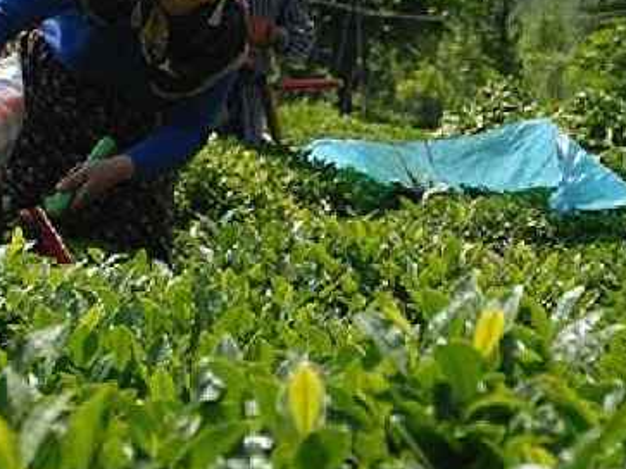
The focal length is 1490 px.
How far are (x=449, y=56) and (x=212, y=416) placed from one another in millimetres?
31398

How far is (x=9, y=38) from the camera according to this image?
4924 mm

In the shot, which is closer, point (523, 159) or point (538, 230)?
point (538, 230)

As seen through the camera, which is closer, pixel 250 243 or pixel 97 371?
pixel 97 371

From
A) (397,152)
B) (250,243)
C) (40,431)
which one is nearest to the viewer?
(40,431)

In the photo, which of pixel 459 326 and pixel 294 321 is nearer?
pixel 459 326

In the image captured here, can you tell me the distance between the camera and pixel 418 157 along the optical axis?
10.2m

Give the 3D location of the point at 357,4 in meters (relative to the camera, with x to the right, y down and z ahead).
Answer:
(1.06, -5.42, 35.38)

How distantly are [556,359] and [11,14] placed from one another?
10.5 feet

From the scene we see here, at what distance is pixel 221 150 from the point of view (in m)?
8.30

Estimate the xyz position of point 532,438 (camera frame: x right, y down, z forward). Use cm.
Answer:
(25, 23, 169)

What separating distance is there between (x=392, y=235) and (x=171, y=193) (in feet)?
3.56

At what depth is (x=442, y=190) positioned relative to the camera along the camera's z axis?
30.1 ft

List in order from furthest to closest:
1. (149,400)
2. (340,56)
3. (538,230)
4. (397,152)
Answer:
(340,56) > (397,152) > (538,230) > (149,400)

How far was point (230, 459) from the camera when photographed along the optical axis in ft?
5.14

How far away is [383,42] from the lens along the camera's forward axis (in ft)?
126

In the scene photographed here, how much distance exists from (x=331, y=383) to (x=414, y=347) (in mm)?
214

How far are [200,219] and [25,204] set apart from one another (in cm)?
89

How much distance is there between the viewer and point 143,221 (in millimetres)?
5296

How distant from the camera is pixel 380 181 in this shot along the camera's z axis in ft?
31.4

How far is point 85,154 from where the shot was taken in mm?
5250

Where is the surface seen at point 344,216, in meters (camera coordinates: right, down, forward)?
(0.19, -0.11, 9.06)

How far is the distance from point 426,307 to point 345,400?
30.7 inches
